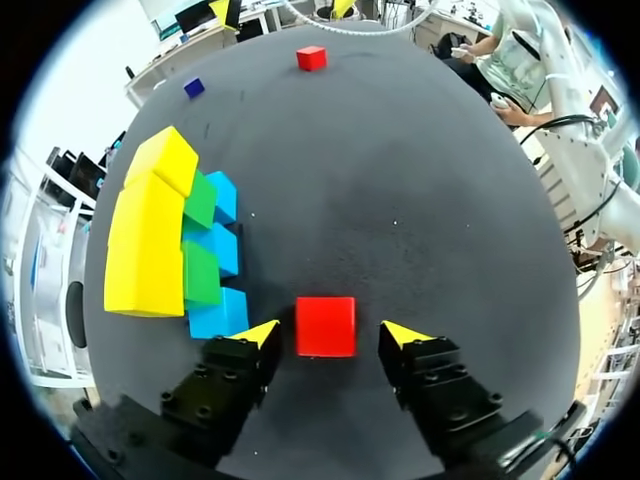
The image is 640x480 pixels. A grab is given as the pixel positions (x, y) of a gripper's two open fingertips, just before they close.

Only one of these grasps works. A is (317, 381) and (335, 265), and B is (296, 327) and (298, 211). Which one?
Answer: A

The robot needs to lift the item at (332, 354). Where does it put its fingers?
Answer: [[285, 323], [372, 324]]

